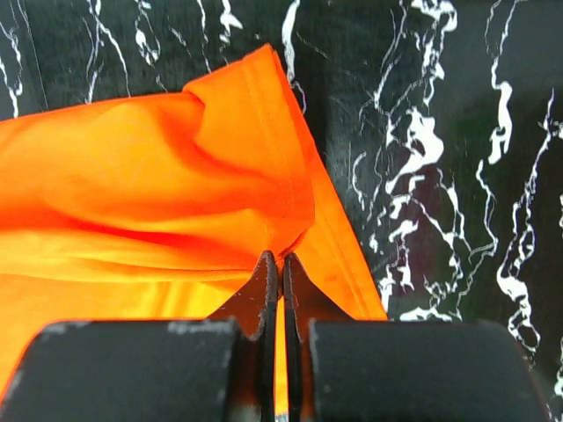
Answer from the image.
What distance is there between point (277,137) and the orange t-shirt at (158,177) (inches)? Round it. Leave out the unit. 3
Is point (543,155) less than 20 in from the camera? yes
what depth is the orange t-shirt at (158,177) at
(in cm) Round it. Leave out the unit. 21
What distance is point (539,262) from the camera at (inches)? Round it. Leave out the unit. 10
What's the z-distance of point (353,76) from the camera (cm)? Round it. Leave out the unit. 22
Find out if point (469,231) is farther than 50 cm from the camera no
